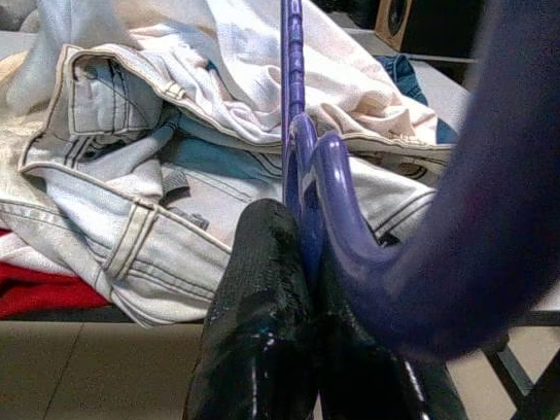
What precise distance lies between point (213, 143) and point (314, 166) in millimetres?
229

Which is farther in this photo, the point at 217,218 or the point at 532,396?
the point at 532,396

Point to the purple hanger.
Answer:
[301,145]

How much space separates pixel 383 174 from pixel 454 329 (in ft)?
0.732

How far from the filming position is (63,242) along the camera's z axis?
0.234m

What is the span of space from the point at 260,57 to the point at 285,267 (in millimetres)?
254

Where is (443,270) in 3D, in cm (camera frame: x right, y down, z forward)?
(2.2, 0.8, 5.7)

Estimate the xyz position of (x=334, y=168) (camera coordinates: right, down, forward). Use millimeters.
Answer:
(9, -7, 72)

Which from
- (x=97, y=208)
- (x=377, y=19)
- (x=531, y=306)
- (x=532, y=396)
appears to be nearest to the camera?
(x=531, y=306)

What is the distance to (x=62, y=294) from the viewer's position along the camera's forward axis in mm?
234

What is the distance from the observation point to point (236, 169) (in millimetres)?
297

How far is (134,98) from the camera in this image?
0.279 m

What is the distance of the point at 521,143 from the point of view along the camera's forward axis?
52 millimetres

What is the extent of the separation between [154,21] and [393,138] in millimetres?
202

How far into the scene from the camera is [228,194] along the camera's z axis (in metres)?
0.285

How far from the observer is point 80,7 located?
0.271 m

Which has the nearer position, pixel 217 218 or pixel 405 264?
pixel 405 264

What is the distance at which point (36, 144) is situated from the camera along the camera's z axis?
27.5 centimetres
